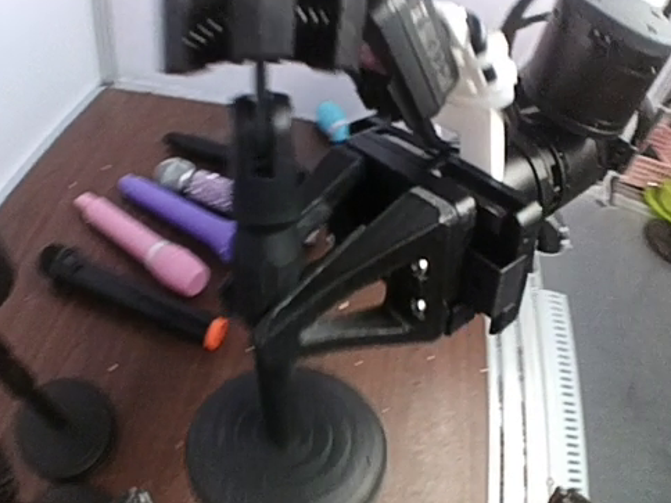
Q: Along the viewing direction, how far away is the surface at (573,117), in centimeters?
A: about 17.9 cm
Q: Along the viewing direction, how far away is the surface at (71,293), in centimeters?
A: about 49.6 cm
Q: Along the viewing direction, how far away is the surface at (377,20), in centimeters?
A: about 11.5 cm
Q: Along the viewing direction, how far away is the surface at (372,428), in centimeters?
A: about 22.6 cm
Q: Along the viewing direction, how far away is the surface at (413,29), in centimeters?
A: about 12.2 cm
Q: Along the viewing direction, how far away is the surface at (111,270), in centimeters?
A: about 52.8 cm
